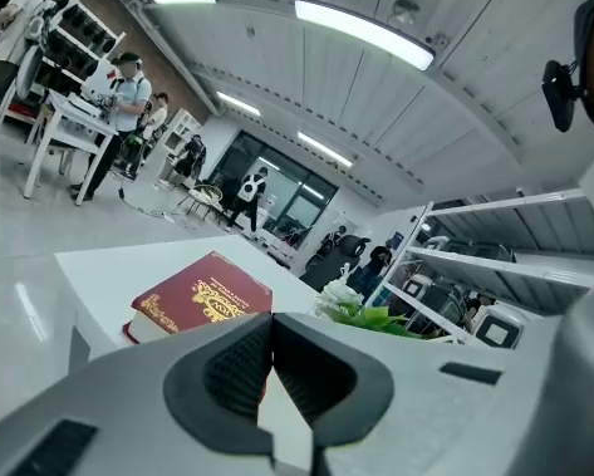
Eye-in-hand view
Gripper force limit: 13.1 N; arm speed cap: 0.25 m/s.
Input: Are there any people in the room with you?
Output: Yes, several people are in the background.
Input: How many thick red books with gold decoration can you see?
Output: There is one red book with gold decoration.
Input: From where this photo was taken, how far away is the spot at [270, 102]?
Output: It's 3.06 meters away.
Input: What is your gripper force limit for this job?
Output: 13.1 N
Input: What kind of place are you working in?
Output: A large indoor workshop or lab
